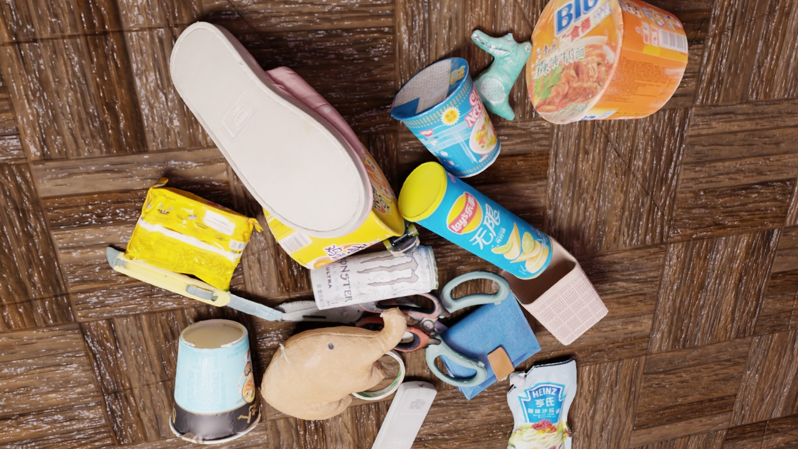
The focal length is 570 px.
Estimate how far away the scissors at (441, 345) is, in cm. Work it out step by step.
Edges: (469, 272), (469, 387)
Real size across the line of sight ≈ 15.0 cm
Size in pixels = 387 − 272 = 115 px
Depth = focal length × real size ÷ size in pixels = 570 × 15.0 ÷ 115 = 74.3 cm
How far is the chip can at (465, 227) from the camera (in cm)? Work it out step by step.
Edges: (404, 182), (551, 259)
Real size across the line of sight ≈ 20.1 cm
Size in pixels = √((551 − 404)² + (259 − 182)²) = 166 px
Depth = focal length × real size ÷ size in pixels = 570 × 20.1 ÷ 166 = 69.0 cm
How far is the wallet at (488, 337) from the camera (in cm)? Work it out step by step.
Edges: (446, 368), (524, 315)
Real size across the line of sight ≈ 13.2 cm
Size in pixels = √((524 − 446)² + (368 − 315)²) = 94 px
Depth = focal length × real size ÷ size in pixels = 570 × 13.2 ÷ 94 = 80.0 cm
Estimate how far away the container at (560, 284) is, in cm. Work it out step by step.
Edges: (550, 237), (604, 315)
Real size across the line of sight ≈ 13.0 cm
Size in pixels = √((604 − 550)² + (315 − 237)²) = 95 px
Depth = focal length × real size ÷ size in pixels = 570 × 13.0 ÷ 95 = 78.0 cm
